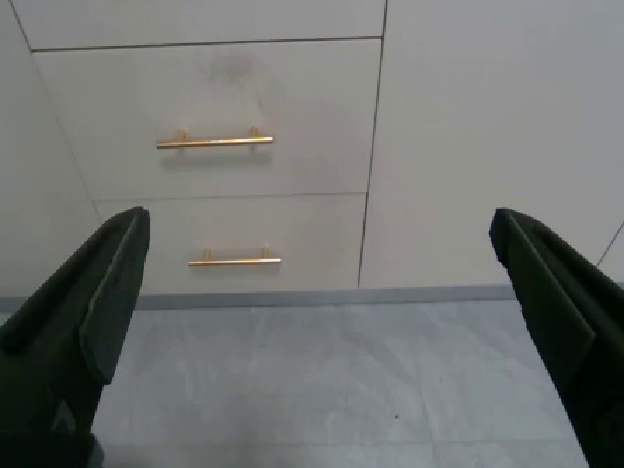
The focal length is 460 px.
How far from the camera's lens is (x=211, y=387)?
0.821 m

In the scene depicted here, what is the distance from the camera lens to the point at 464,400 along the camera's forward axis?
80.5 cm

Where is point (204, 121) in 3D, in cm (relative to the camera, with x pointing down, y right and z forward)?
(-14.9, -14.4, 59.5)

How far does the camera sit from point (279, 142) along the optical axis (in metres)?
0.629

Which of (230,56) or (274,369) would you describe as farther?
(274,369)

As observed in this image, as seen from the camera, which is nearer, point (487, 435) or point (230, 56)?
point (230, 56)

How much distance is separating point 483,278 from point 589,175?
26.7 centimetres

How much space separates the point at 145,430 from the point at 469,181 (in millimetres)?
681

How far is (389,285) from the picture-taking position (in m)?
0.889

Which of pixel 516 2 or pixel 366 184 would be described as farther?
pixel 366 184

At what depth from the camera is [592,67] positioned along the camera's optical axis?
1.930ft

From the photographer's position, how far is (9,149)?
0.605 m

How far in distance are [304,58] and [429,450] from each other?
63.6 centimetres

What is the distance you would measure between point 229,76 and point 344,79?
14.3cm

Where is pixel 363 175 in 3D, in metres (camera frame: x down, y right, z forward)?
(-0.087, 0.076, 0.685)

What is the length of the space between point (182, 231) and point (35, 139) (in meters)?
0.251

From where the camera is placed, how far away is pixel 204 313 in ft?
3.022

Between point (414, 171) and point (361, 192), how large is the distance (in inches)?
3.35

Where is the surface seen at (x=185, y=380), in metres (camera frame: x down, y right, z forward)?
(0.270, -0.234, 0.829)

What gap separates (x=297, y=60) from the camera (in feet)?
1.800

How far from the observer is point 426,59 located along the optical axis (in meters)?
0.563
